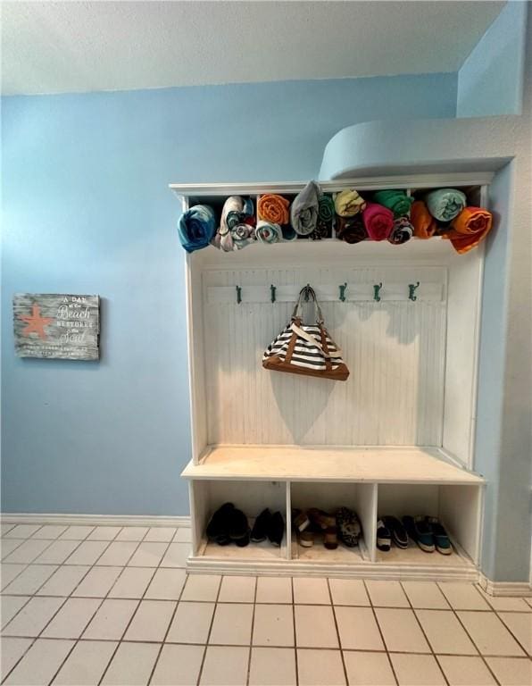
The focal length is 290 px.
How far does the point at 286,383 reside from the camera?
1618 millimetres

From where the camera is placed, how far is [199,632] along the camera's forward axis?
1.08 meters

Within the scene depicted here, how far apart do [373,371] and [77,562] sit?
1.80 meters

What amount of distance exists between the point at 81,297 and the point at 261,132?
4.37 ft

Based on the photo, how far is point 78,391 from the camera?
169 cm

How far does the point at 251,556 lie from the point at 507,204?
1.90m

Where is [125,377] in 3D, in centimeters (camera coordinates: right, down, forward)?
(-81, 20, 167)

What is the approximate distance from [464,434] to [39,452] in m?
2.34

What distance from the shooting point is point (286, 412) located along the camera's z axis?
163cm

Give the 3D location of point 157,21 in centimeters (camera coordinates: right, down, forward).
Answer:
(-46, -135, 122)

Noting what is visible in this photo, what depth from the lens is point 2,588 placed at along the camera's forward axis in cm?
130

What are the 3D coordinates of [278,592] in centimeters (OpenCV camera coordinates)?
(5, 107, 125)

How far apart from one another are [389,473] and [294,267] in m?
1.12

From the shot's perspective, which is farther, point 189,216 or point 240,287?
point 240,287

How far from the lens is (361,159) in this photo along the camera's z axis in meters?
1.16

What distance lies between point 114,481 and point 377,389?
1.61 metres

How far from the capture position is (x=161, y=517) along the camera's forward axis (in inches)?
66.9

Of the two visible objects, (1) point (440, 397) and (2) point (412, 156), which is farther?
(1) point (440, 397)

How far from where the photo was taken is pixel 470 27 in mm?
1259

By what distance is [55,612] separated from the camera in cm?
118

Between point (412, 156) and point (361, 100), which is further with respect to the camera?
point (361, 100)
